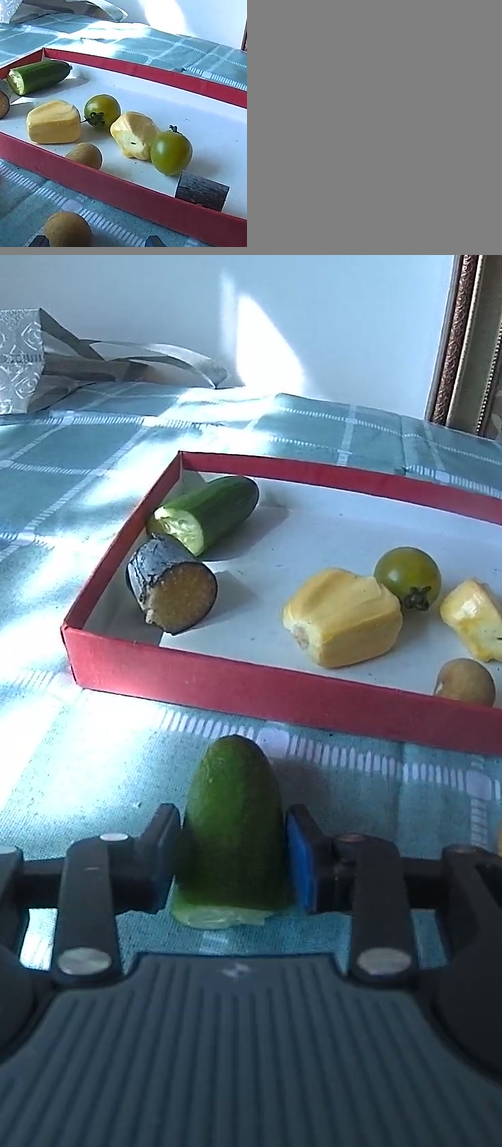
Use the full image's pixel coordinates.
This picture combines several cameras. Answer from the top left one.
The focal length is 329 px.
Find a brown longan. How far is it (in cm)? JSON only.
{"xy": [68, 231], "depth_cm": 20.0}
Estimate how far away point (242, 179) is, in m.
0.266
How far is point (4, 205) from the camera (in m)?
0.245
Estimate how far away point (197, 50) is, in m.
0.539
